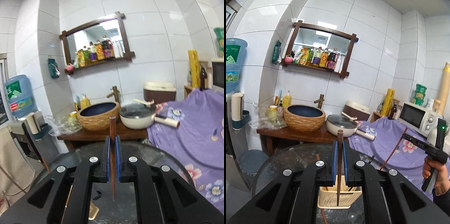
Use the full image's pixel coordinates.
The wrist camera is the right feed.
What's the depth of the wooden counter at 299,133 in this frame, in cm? I'd estimate 79.5 cm.
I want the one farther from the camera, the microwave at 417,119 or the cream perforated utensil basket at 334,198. Looks like the microwave.
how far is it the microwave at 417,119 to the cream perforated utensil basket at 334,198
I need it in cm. That's roughly 101.4 cm.
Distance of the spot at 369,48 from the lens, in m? 1.136 m from the camera.
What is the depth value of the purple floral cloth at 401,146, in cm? Looks like 81.4 cm.
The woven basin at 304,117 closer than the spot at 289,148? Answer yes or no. No.
